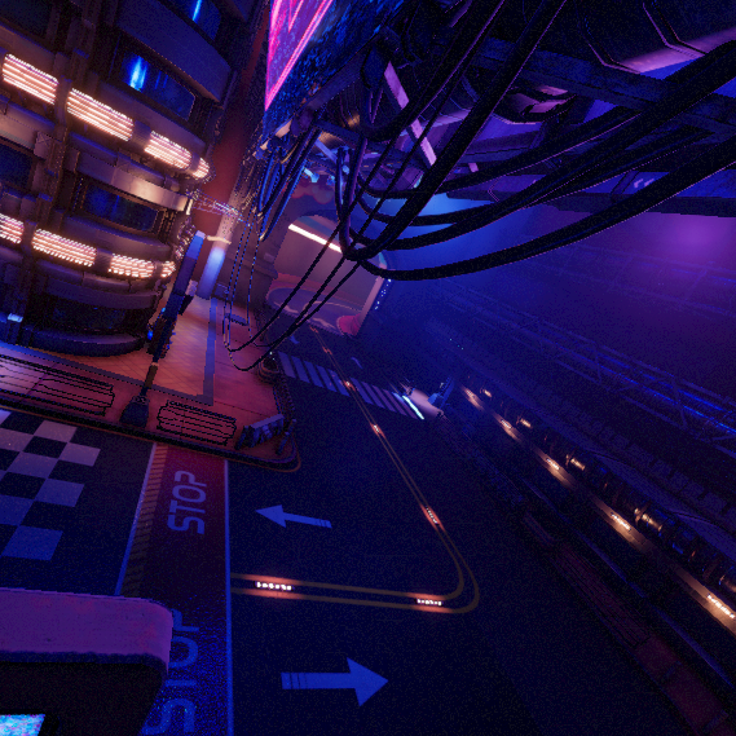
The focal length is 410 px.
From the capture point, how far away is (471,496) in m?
23.8

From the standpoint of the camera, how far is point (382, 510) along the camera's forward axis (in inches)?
701

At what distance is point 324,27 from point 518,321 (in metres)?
29.3

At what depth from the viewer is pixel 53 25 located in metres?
13.4

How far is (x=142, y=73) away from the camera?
14.8m

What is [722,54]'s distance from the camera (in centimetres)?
255

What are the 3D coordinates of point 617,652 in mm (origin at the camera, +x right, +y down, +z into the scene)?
(9949, 11390, 16468)

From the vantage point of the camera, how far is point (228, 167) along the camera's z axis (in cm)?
3642

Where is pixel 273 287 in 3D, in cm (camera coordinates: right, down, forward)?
(-1279, -1072, 5578)

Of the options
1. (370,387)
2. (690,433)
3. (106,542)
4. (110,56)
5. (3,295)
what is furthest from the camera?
(370,387)

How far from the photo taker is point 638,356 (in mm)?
35792

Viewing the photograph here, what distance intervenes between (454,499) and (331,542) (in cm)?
996

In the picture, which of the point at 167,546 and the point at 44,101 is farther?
the point at 44,101

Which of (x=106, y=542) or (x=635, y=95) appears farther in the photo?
(x=106, y=542)

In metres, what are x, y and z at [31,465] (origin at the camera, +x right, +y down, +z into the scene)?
(-9.42, 2.73, 11.25)

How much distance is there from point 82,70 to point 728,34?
17.4 meters

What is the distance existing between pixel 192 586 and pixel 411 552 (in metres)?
8.62

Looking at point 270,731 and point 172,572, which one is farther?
point 172,572

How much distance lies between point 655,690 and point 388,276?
1956cm

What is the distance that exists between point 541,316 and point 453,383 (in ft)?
32.7

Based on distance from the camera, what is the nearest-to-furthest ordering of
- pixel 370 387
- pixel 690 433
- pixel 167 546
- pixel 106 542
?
pixel 106 542, pixel 167 546, pixel 690 433, pixel 370 387

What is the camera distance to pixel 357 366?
3863 cm

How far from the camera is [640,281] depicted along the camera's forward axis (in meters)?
28.7
